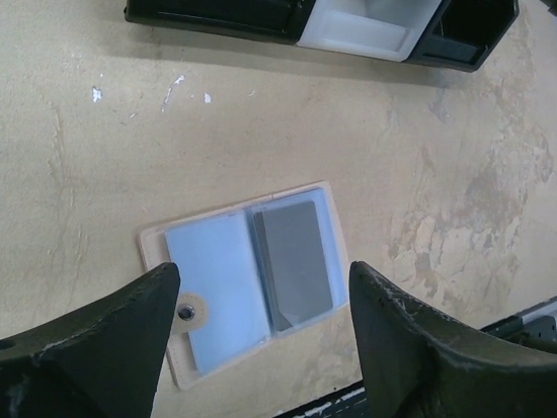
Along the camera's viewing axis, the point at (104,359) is 9 centimeters out.
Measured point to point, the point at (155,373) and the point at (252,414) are 18 centimeters apart.
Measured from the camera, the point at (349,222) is 34 centimeters away.
